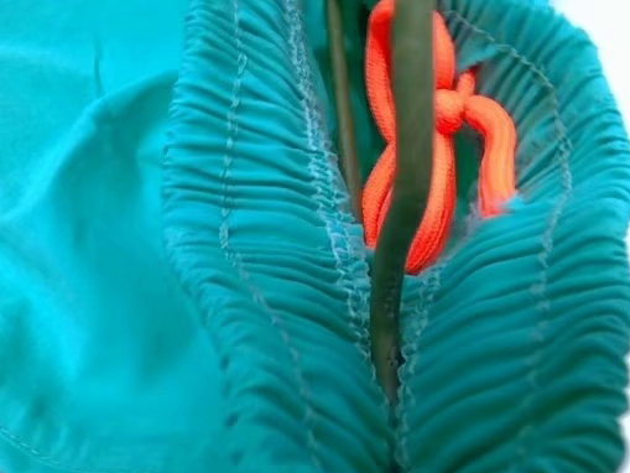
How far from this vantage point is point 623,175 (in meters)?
0.086

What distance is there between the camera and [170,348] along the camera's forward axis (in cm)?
12.3

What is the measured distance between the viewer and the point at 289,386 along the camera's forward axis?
3.06 inches

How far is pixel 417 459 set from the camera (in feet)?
0.254

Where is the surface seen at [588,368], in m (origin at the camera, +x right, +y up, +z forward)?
(0.041, -0.020, 0.072)

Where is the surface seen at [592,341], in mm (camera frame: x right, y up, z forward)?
(42, -16, 73)

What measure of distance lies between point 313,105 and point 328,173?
0.019m

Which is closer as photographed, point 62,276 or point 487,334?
point 487,334

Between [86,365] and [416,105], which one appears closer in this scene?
[416,105]

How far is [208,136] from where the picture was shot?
0.092m

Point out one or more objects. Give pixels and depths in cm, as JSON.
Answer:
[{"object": "orange drawstring knot", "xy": [449, 109], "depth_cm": 10.0}]

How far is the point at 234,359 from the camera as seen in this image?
0.257 feet

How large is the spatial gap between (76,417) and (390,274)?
0.269 ft

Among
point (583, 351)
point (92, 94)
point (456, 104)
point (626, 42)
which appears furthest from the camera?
point (626, 42)

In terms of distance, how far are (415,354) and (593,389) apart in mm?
28

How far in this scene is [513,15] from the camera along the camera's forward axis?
99 mm

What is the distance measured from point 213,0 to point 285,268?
56 mm

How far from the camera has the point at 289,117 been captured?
0.099m
